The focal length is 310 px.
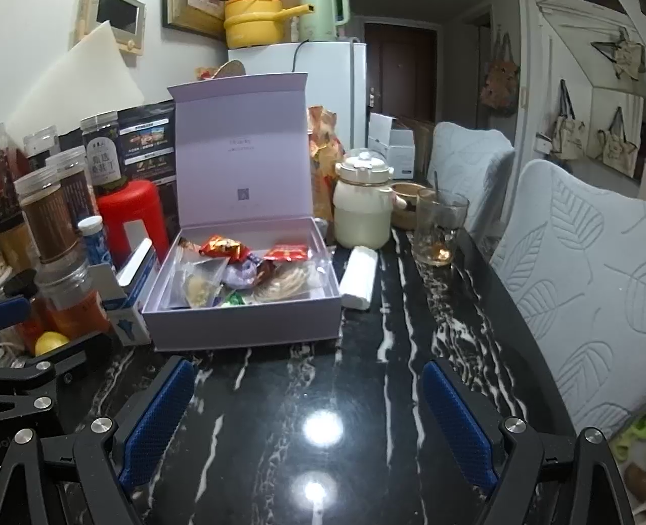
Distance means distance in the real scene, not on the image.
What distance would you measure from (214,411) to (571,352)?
438mm

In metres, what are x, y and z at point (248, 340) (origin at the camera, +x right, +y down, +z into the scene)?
(-0.082, 0.086, 0.333)

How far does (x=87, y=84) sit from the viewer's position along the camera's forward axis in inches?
15.91

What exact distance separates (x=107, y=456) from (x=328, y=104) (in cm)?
116.8

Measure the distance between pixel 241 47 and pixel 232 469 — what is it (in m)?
1.230

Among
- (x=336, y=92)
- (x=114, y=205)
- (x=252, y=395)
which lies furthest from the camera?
(x=336, y=92)

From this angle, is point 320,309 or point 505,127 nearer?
point 320,309

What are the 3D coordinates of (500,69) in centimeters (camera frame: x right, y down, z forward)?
(129.8, -140.0, 166.3)

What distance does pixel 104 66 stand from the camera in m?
0.432

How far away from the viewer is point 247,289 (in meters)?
0.416

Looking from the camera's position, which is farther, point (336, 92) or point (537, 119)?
point (537, 119)

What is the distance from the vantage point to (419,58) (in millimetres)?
3152

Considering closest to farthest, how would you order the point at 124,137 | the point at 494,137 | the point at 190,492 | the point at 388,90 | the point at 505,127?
the point at 190,492
the point at 124,137
the point at 494,137
the point at 505,127
the point at 388,90

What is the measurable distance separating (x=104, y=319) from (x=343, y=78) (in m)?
1.059

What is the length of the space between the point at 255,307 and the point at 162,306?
14.1 centimetres

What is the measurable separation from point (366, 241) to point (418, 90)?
375.9 cm

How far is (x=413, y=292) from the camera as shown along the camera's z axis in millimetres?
430

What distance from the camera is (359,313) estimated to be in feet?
1.284

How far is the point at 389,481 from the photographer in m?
0.205

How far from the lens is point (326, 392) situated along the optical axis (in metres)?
0.288

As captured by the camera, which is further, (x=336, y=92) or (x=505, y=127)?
(x=505, y=127)

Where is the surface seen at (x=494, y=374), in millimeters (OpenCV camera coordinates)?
(195, 124, 296)

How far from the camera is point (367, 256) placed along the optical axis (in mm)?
474
